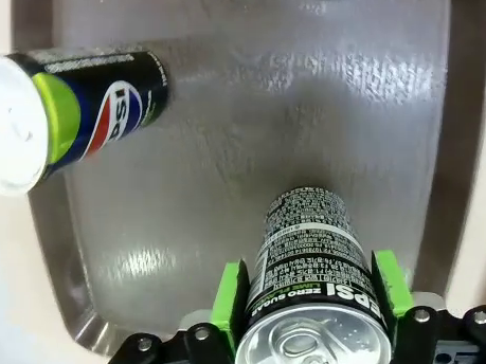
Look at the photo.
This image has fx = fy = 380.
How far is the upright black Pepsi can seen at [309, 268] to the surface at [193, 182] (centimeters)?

13.8

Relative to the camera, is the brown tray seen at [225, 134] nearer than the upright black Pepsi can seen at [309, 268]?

no

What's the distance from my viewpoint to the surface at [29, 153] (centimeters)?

11.9

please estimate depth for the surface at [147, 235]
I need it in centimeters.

26.3

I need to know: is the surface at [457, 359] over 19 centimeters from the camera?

no

